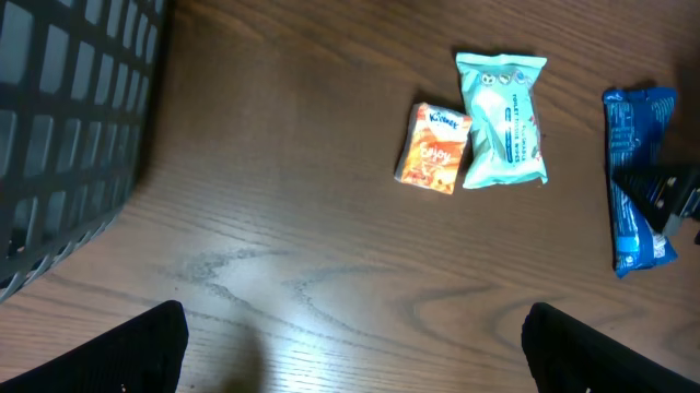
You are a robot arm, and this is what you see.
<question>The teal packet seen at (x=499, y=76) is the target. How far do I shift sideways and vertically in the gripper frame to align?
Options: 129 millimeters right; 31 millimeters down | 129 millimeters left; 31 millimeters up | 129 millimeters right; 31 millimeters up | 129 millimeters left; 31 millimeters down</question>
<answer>129 millimeters right; 31 millimeters up</answer>
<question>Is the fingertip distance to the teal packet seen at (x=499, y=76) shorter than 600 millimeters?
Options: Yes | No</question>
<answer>Yes</answer>
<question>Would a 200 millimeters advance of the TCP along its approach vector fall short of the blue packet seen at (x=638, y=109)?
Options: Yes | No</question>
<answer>Yes</answer>
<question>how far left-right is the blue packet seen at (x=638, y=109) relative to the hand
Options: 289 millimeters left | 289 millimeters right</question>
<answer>289 millimeters right</answer>
